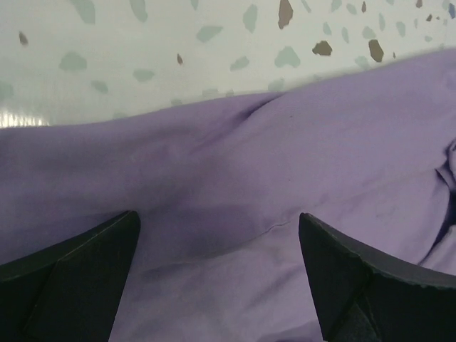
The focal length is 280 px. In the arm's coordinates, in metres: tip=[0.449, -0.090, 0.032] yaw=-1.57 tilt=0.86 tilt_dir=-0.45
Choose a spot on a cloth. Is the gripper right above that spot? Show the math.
Cloth: at (219, 176)
Where the gripper would land: (203, 211)
Offset right in the picture ≈ 0.010 m
Offset up in the picture ≈ 0.021 m
Picture right, in the arm's axes = (cos(yaw), sin(yaw)) = (cos(-1.57), sin(-1.57)) = (0.001, -1.000)
Picture up, in the arm's axes = (-sin(yaw), cos(yaw)) = (1.000, 0.001)
Move = offset right × picture right + offset up × picture up = 0.010 × (0.001, -1.000) + 0.021 × (1.000, 0.001) = (0.021, -0.010) m
Target = tip + move = (0.449, -0.090) + (0.021, -0.010) = (0.470, -0.100) m
Distance to move = √(0.021² + (-0.010)²) = 0.023 m
Lined up (within 0.02 m)? 0.023 ≥ 0.02, so no
